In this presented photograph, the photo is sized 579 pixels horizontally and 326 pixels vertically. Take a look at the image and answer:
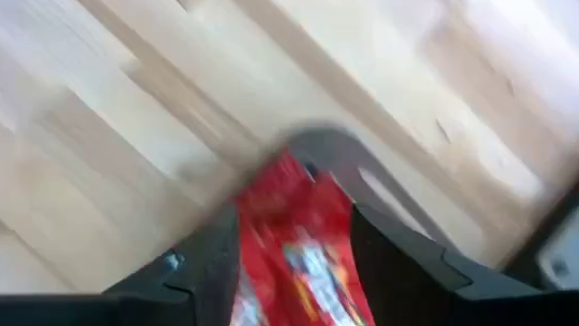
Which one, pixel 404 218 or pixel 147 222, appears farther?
pixel 404 218

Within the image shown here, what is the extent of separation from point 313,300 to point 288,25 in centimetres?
17.2

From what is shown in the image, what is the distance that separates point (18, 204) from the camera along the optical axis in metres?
0.209

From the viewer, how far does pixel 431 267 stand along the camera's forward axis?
0.071m

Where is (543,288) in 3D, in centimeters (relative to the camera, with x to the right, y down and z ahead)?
(16.3, 8.1, 23.2)

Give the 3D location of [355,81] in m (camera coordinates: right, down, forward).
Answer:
(0.044, -0.055, 0.238)

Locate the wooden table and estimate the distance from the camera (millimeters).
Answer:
(91, 155), 215 millimeters

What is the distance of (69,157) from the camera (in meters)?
0.213

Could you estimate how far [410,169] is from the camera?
0.800 feet

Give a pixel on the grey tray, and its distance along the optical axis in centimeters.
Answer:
[329,145], 23.6 centimeters

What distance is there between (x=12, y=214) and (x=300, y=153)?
0.611 feet

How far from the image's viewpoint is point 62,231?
213 mm

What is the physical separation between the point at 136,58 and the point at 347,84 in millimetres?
138

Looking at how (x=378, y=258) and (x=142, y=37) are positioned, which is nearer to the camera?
(x=378, y=258)

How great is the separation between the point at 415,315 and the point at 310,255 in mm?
128

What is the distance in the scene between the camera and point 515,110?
0.254 metres

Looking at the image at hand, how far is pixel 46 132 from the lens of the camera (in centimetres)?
21.1

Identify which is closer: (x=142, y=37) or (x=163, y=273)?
(x=163, y=273)

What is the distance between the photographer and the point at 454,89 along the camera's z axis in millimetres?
248
